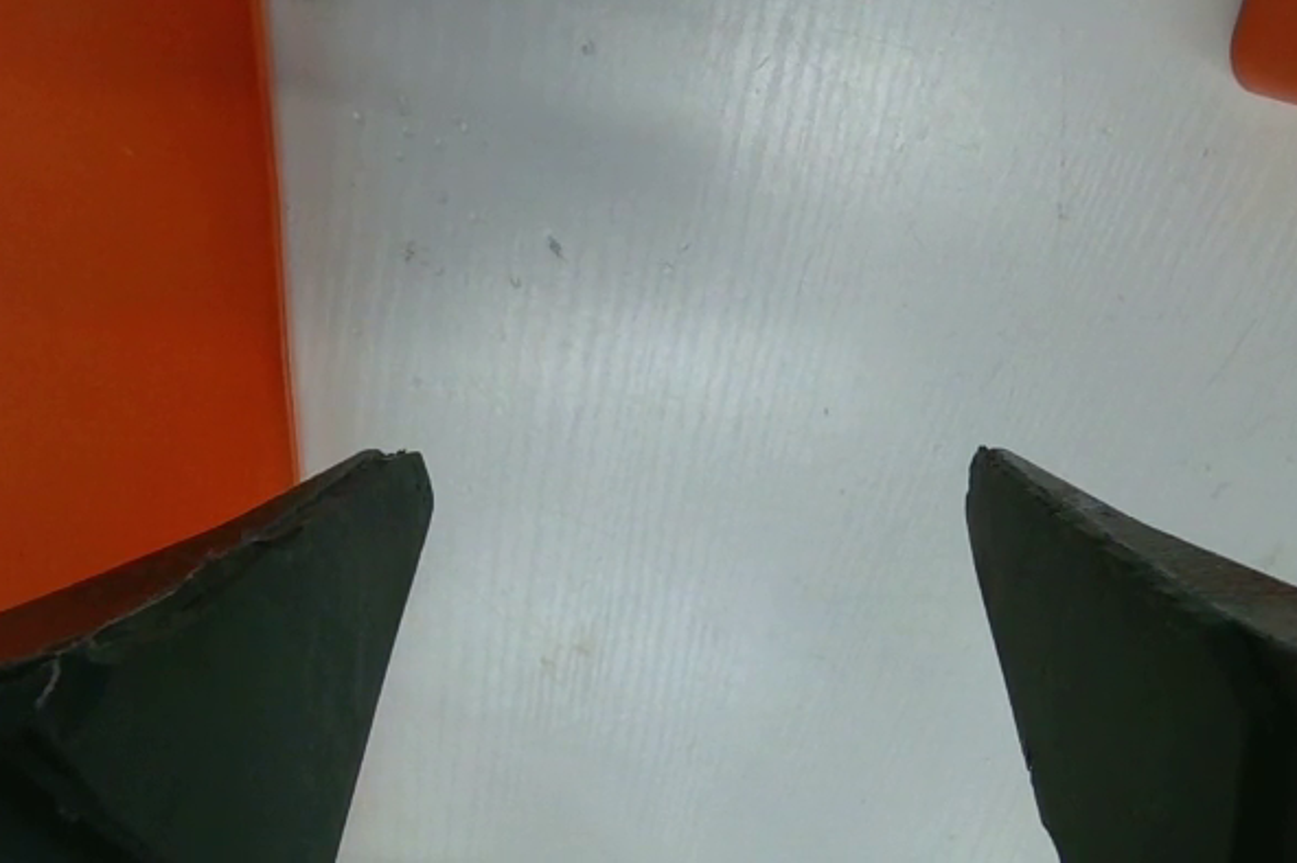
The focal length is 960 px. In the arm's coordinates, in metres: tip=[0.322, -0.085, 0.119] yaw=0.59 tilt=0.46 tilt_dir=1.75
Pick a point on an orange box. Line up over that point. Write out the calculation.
Orange box: pixel (25, 401)
Going straight down, the gripper lands at: (618, 256)
Gap right in the picture ≈ -0.142 m
Gap up in the picture ≈ -0.028 m
Picture right, in the arm's axes = (cos(yaw), sin(yaw)) = (cos(0.59), sin(0.59)) = (0.831, 0.556)
Picture up, in the arm's axes = (-sin(yaw), cos(yaw)) = (-0.556, 0.831)
Move = gap right × picture right + gap up × picture up = -0.142 × (0.831, 0.556) + (-0.028) × (-0.556, 0.831) = (-0.102, -0.102) m
Goal = tip + move = (0.322, -0.085) + (-0.102, -0.102) = (0.220, -0.187) m
Distance to move = √((-0.102)² + (-0.102)²) = 0.144 m
Lined up before moving (within 0.02 m)? 0.144 ≥ 0.02, so no
